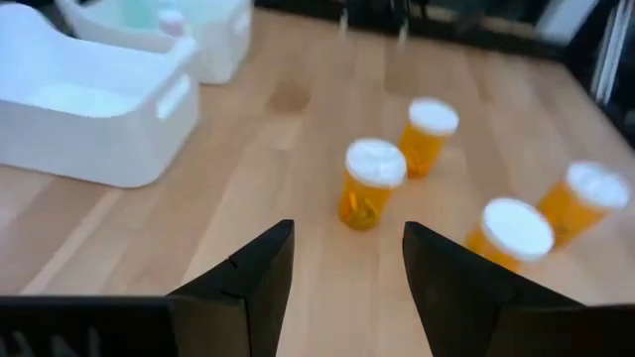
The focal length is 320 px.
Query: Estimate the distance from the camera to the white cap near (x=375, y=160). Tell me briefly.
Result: 23.4 cm or so.
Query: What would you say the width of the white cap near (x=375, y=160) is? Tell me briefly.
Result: About 4.4 cm across.
